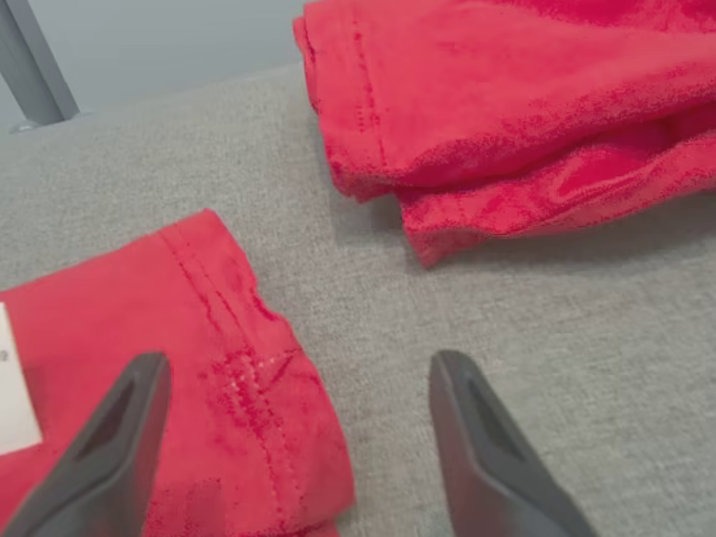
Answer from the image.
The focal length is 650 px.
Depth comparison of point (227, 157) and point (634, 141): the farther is point (227, 157).
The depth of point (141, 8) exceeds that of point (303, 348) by 0.387 m.
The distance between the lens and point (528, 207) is 0.174 m.
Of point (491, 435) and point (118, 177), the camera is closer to point (491, 435).
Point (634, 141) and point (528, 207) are 0.031 m apart.
